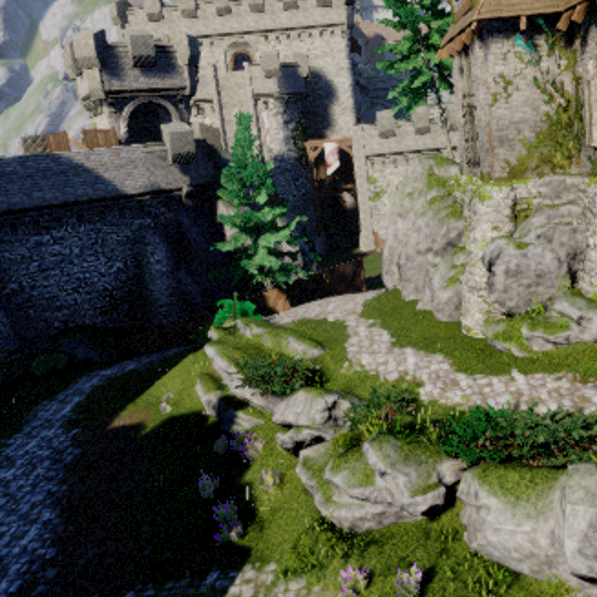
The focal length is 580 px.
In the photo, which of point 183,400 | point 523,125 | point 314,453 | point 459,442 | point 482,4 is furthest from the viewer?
point 183,400

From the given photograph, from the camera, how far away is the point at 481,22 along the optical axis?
58.7 feet

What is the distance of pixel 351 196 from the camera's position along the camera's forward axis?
182ft

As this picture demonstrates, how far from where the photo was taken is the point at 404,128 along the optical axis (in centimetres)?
4719

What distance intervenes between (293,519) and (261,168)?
62.6 feet

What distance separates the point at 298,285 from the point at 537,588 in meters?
21.7

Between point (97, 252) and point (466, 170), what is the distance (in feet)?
66.4

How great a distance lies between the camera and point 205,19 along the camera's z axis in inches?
2037

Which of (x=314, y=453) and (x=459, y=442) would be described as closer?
(x=459, y=442)

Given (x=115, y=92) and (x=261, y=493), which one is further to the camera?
(x=115, y=92)

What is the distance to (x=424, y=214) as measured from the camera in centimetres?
2500

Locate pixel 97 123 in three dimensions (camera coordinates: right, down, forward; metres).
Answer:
(-12.57, -11.39, 38.65)

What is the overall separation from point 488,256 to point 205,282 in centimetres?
1973

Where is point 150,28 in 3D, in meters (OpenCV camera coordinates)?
(-13.05, -24.37, 52.38)

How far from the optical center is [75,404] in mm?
26885

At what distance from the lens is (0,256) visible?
3146 centimetres

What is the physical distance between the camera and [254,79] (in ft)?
161

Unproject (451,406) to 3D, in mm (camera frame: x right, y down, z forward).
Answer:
(4234, 2879, 15938)

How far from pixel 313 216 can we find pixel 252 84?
42.1 ft

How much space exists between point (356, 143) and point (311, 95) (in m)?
8.82

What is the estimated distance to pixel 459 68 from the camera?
22754 mm

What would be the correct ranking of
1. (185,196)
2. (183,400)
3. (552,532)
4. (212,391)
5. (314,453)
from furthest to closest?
(185,196) → (183,400) → (212,391) → (314,453) → (552,532)

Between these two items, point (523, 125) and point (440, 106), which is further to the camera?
point (440, 106)
